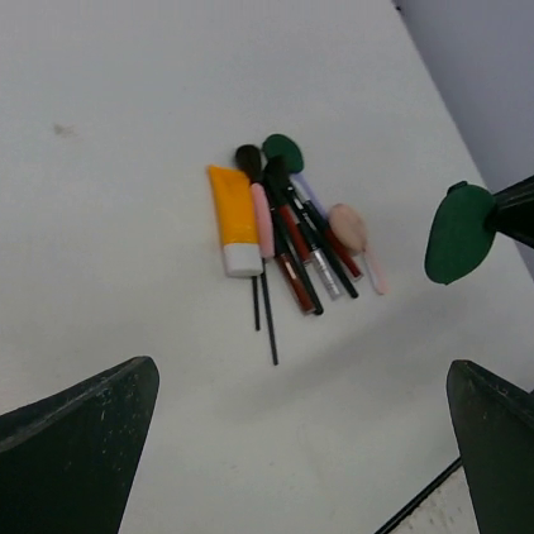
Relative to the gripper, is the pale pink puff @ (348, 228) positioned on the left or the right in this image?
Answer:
right
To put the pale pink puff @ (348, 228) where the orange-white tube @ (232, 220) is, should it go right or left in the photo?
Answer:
left
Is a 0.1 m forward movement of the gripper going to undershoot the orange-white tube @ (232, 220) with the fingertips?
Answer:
yep
